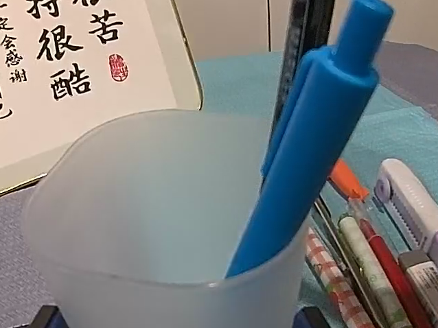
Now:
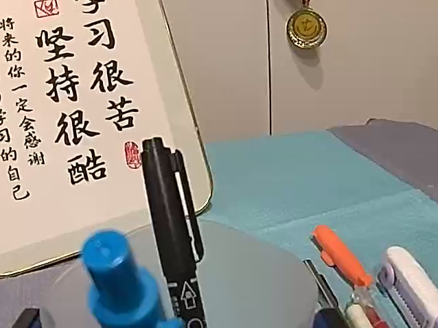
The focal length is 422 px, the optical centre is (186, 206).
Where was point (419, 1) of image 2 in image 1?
out of view
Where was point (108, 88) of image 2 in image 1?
[91, 2]
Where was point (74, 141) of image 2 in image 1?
[57, 56]
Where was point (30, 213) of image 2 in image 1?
[13, 131]
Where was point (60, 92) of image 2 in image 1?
[41, 9]
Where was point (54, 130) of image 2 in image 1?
[36, 46]
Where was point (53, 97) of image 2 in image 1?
[34, 13]
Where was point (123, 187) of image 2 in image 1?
[108, 100]
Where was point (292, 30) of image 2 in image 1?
out of view
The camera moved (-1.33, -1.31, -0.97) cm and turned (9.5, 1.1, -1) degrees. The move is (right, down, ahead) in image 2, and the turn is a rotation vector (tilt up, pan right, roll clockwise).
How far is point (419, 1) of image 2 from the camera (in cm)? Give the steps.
Match in image 1: out of view, so can't triangulate
Depth by eye ≈ 59.6 cm
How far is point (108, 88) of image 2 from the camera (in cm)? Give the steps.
Match in image 1: (91, 2)
Lens distortion: too large to triangulate
Depth by eye ≈ 29.7 cm
